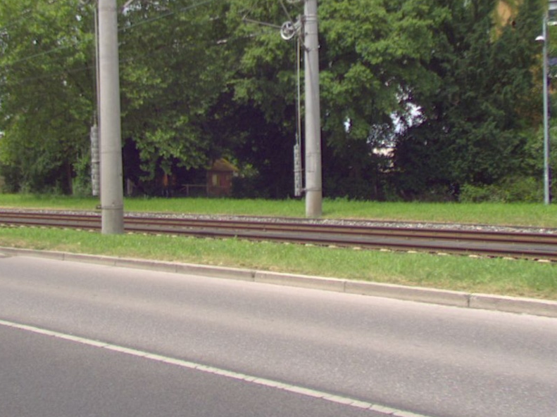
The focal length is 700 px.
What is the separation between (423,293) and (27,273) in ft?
20.5

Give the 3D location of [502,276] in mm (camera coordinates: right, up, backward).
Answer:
(2635, -772, -8726)

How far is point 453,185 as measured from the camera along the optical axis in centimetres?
3468

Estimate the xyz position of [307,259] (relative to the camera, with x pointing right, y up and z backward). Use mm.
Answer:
(402, -723, -10480)

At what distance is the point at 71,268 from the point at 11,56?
23.7 meters

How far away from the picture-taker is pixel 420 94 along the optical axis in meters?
31.2

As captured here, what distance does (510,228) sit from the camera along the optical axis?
18269 mm

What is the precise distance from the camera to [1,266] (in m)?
11.9

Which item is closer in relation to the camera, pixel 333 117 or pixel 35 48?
pixel 333 117

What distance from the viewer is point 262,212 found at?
2368 cm

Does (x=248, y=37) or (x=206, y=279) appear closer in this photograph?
(x=206, y=279)

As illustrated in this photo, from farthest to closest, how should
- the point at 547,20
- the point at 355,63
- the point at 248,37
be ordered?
1. the point at 547,20
2. the point at 248,37
3. the point at 355,63

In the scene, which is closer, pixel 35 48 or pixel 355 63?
pixel 355 63

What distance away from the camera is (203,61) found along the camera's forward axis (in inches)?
1330

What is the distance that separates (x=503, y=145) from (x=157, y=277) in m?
24.0

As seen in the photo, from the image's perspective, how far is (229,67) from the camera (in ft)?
125

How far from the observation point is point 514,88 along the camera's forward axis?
31.1 m

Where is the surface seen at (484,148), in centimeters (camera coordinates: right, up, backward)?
(886, 257, -3155)

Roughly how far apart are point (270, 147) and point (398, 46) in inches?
423

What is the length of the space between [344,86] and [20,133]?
19824 mm

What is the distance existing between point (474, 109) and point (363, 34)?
6198 mm

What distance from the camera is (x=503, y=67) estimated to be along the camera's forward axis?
31586 millimetres

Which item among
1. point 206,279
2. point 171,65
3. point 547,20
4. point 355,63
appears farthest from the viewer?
point 547,20
